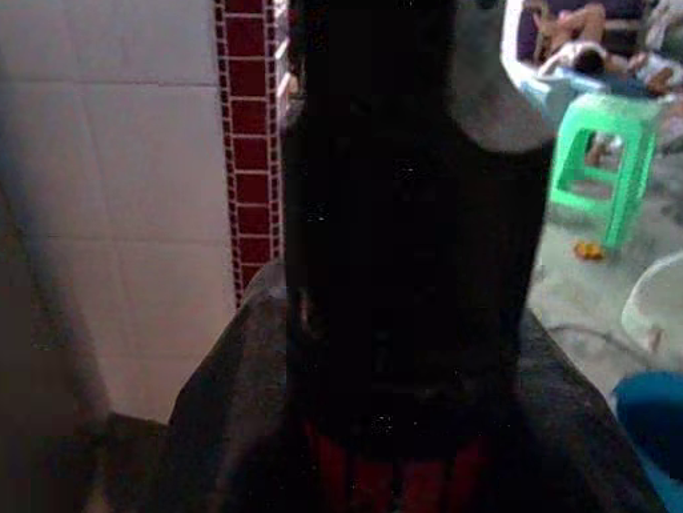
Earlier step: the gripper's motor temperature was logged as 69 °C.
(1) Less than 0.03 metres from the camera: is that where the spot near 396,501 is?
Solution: No.
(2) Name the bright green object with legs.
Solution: It is a plastic stool.
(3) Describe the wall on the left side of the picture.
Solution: The wall is covered in white tiles with a vertical strip of small dark red tiles.
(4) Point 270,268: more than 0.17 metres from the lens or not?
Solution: No.
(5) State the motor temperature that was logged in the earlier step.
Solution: The logged motor temperature was 69 °C.
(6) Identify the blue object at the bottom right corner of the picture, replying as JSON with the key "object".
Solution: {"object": "round plastic tub or bucket"}
